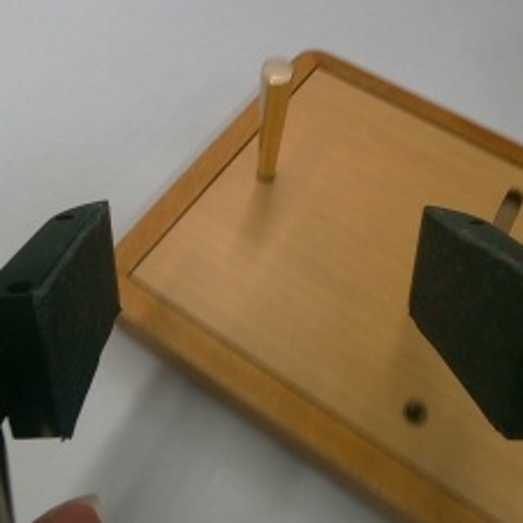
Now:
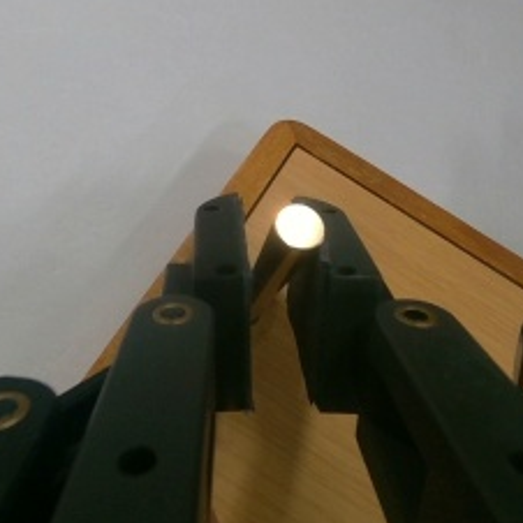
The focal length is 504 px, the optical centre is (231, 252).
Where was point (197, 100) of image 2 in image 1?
[247, 60]
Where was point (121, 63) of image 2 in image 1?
[190, 46]
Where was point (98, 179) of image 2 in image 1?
[171, 117]
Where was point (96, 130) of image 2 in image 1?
[170, 88]
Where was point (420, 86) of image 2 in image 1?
[467, 20]
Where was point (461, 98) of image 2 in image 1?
[518, 22]
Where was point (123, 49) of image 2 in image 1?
[192, 37]
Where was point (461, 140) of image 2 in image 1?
[516, 56]
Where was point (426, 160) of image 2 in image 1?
[471, 77]
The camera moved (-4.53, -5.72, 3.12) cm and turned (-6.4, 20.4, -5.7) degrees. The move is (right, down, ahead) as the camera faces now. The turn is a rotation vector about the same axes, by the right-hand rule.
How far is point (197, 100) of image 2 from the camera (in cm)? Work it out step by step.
Match in image 1: (247, 60)
Lens distortion: small
Corrected for the turn = (247, 60) rotated by (6.4, -20.4, 5.7) degrees = (82, -26)
Parallax in y = -26 − 100 = -126 px
Pixels from centre = -26 − 252 = -278 px
Depth = (focal length × move down − pixels from centre × move ahead) ÷ parallax = (504 × (-5.72) − (-278) × 3.12) ÷ (-126) = (-2882.88 − (-867.36)) ÷ (-126) = -2015.52 ÷ (-126) = 16.0 cm
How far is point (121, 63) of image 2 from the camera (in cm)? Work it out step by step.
Match in image 1: (190, 46)
Lens distortion: small
Corrected for the turn = (190, 46) rotated by (6.4, -20.4, 5.7) degrees = (15, -61)
Parallax in y = -61 − 63 = -124 px
Pixels from centre = -61 − 252 = -313 px
Depth = (focal length × move down − pixels from centre × move ahead) ÷ parallax = (504 × (-5.72) − (-313) × 3.12) ÷ (-124) = (-2882.88 − (-976.56)) ÷ (-124) = -1906.32 ÷ (-124) = 15.4 cm
